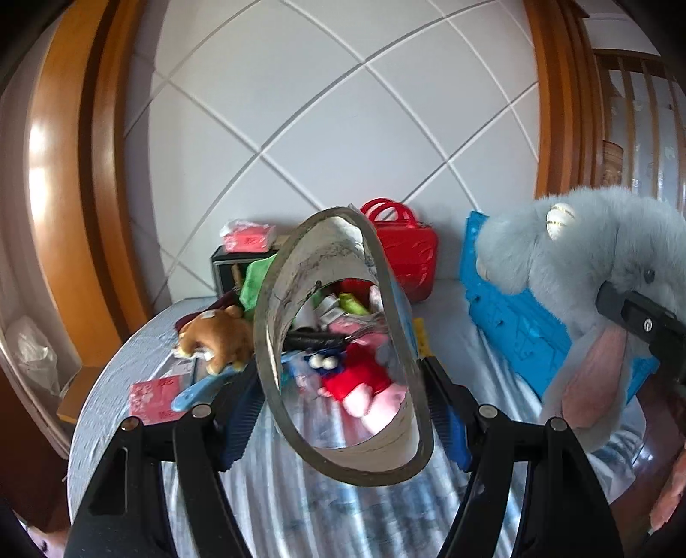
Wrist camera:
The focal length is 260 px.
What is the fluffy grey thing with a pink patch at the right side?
A plush toy
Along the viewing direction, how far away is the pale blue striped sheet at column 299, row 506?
Seen from the camera, the pale blue striped sheet at column 299, row 506 lies at a depth of 27.3 centimetres.
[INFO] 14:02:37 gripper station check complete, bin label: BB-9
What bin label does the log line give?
The bin label is BB-9.
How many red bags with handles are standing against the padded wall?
There is one red bag.
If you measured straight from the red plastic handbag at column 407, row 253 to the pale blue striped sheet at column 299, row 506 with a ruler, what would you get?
The Euclidean distance from the red plastic handbag at column 407, row 253 to the pale blue striped sheet at column 299, row 506 measures 61.8 centimetres.
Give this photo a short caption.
Gripper holding a hollow tube over a cluttered bed
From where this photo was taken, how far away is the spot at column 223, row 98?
The camera sees the spot at column 223, row 98 at a depth of 54.1 centimetres.
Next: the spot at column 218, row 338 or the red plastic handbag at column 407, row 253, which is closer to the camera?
Looking at the spot at column 218, row 338 and the red plastic handbag at column 407, row 253, the camera sits closer to the spot at column 218, row 338.
